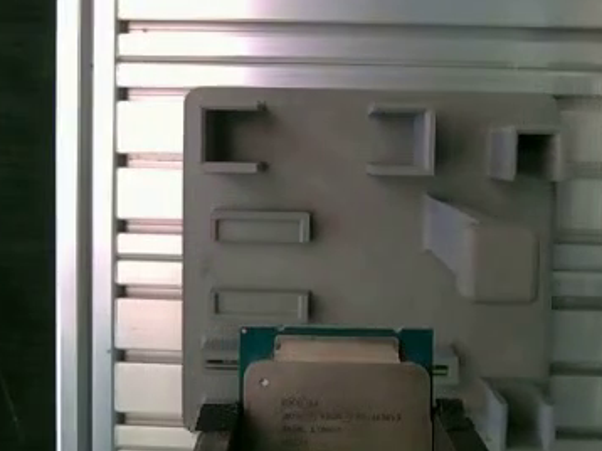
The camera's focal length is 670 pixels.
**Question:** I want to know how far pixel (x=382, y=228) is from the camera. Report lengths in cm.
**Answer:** 39.5 cm

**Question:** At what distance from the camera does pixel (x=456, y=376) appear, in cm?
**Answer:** 37.8 cm

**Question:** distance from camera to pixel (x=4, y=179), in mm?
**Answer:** 1243 mm

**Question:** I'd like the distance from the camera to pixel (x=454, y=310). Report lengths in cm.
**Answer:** 40.1 cm

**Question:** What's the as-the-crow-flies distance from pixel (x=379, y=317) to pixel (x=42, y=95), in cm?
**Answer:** 102.1 cm

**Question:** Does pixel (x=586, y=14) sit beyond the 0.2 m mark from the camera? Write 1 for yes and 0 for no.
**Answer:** 1

